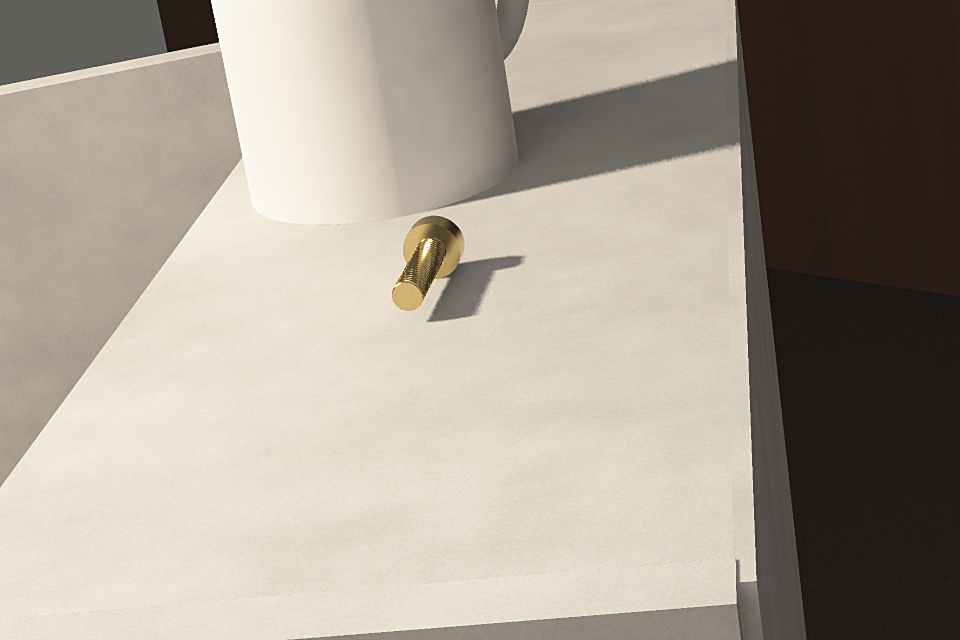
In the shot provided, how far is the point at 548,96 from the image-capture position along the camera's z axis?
26.93 inches

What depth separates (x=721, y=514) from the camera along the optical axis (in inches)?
14.97

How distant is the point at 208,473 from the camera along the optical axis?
43.4 centimetres

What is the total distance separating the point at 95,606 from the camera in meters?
0.38

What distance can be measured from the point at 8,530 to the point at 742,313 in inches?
6.80

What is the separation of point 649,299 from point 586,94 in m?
0.20

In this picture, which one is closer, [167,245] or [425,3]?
[425,3]

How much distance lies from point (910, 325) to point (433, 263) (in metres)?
3.87

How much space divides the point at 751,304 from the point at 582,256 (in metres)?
0.05

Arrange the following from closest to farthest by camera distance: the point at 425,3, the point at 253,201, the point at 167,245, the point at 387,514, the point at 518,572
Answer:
1. the point at 518,572
2. the point at 387,514
3. the point at 425,3
4. the point at 253,201
5. the point at 167,245

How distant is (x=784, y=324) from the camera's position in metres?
4.38

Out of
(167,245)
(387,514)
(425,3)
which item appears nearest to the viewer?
(387,514)

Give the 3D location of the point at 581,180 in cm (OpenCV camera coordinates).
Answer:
(2.9, -4.0, 59.0)

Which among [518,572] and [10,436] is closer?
[518,572]

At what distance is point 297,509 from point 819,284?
4.24 meters

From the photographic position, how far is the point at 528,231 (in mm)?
554

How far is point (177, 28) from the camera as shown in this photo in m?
5.93

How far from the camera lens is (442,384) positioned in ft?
1.51

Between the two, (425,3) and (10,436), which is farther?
(10,436)

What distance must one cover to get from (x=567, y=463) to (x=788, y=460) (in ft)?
11.17

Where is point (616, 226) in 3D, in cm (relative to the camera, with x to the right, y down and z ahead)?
(3.7, -2.5, 54.6)

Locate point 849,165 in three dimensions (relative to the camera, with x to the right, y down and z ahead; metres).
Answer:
(0.809, -0.338, 4.457)

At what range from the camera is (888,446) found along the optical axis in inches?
147.75
